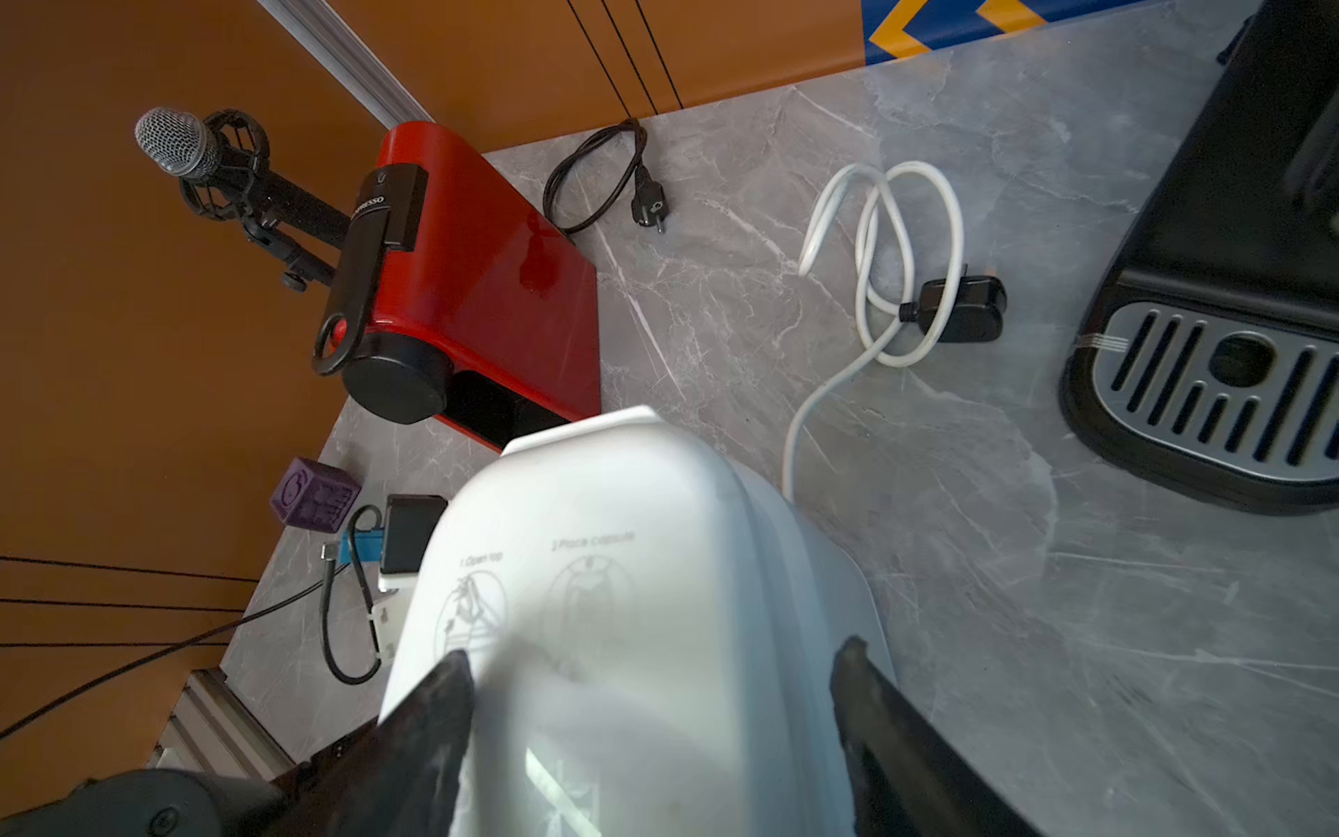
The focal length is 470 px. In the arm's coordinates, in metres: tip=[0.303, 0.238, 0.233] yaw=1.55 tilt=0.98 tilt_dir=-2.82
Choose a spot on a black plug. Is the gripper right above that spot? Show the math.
Black plug: at (648, 193)
Spot straight below the gripper: (658, 676)
Gap right in the picture ≈ -0.113 m
Gap up in the picture ≈ 0.382 m
Picture right, in the arm's axes = (cos(yaw), sin(yaw)) = (cos(1.55), sin(1.55)) = (0.021, 1.000)
Picture up, in the arm's axes = (-sin(yaw), cos(yaw)) = (-1.000, 0.021)
Move = gap right × picture right + gap up × picture up = -0.113 × (0.021, 1.000) + 0.382 × (-1.000, 0.021) = (-0.384, -0.105) m
New position = tip + move = (0.303, 0.238) + (-0.384, -0.105) = (-0.081, 0.133) m
Distance to move = √((-0.384)² + (-0.105)²) = 0.398 m
Lined up (within 0.02 m)? 0.398 ≥ 0.02, so no
